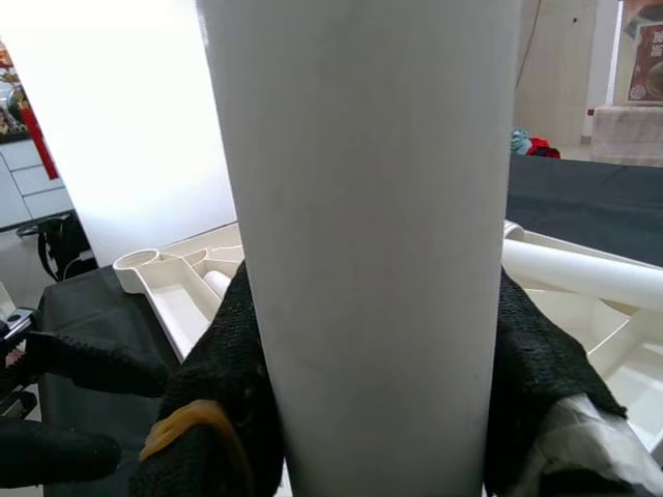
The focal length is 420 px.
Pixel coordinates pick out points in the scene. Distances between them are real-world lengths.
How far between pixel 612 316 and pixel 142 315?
0.442 metres

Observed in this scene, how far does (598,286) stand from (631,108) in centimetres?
82.5

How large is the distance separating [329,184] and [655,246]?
45.4 centimetres

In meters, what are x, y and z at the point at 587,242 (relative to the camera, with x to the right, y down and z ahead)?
(0.256, -0.005, 0.417)

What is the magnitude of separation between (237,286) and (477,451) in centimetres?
4.6

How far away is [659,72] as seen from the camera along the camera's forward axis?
88.2cm

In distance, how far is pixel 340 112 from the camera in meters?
0.048

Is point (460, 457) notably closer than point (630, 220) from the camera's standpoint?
Yes

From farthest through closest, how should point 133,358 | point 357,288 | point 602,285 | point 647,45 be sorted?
point 647,45, point 602,285, point 133,358, point 357,288

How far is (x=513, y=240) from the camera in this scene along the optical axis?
0.372m

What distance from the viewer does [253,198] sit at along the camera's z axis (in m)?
0.054

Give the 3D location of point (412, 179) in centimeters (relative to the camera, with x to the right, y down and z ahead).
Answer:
(0.9, -0.8, 5.1)

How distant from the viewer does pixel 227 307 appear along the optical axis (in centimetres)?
6.7

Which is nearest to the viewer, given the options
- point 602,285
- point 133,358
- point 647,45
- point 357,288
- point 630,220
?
point 357,288

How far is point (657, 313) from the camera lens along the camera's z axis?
0.976ft

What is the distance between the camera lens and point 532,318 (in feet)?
0.209

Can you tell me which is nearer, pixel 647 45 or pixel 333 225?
pixel 333 225

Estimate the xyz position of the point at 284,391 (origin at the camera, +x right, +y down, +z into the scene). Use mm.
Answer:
(-7, 20, 57)

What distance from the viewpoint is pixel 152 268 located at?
48.4 centimetres

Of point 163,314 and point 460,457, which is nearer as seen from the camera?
point 460,457

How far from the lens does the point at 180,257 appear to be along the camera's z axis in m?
0.490

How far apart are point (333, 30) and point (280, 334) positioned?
0.124 ft

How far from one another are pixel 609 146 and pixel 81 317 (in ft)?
3.630
